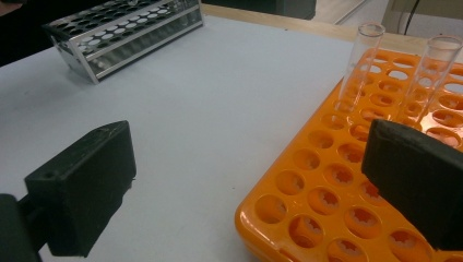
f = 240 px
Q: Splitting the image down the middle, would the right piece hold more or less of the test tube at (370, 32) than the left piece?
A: More.
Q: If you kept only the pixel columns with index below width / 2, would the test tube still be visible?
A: No.
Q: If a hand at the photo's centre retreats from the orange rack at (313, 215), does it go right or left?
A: Left.
